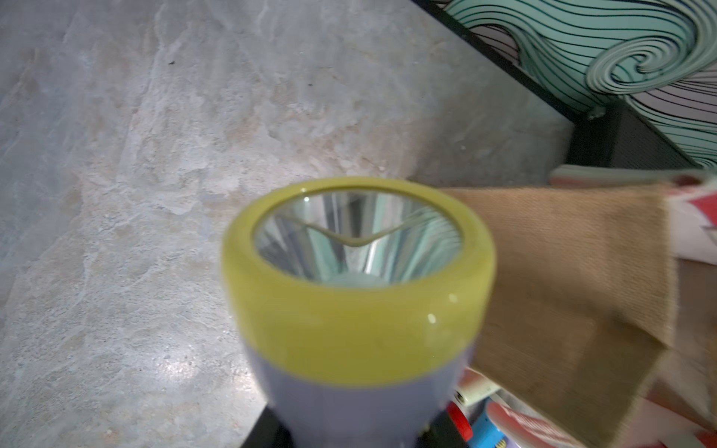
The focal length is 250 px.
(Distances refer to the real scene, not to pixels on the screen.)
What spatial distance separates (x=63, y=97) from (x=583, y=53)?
64.1 cm

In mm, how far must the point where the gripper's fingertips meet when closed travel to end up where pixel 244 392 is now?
265

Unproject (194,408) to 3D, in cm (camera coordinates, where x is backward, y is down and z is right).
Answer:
(-27.6, 18.5, -17.5)

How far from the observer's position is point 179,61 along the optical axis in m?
0.259

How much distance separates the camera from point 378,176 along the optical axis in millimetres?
331

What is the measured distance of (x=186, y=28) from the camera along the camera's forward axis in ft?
0.853

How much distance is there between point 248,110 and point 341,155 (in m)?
0.115

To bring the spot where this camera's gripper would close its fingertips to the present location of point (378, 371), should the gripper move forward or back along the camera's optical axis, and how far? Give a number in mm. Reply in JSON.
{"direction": "back", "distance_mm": 41}

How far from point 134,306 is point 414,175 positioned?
35.2 cm

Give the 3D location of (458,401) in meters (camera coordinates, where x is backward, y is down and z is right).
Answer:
(-0.373, 0.241, 0.155)

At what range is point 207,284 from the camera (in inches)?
10.81

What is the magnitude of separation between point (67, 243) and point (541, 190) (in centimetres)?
41.1

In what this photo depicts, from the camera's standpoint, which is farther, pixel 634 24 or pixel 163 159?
pixel 634 24

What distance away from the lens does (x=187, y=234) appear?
0.267 m

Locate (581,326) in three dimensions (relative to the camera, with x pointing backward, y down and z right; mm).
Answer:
(-173, 63, 157)

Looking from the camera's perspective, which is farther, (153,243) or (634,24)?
(634,24)

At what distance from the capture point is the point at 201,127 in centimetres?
26.7

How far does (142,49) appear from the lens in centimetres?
25.0

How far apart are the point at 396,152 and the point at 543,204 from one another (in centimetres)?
19.4

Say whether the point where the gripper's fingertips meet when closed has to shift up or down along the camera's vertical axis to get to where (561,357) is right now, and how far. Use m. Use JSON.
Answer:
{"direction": "down", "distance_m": 0.030}

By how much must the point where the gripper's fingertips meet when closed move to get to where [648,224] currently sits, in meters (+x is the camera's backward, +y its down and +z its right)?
(-0.037, -0.053, 0.156)

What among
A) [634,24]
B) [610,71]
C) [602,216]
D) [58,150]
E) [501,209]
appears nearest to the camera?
[602,216]

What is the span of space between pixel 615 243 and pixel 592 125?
41.5 centimetres

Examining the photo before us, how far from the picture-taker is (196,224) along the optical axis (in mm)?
269

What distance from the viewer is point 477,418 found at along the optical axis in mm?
389

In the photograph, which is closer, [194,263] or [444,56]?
[194,263]

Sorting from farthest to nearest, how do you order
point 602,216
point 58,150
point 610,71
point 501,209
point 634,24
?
1. point 610,71
2. point 634,24
3. point 58,150
4. point 501,209
5. point 602,216
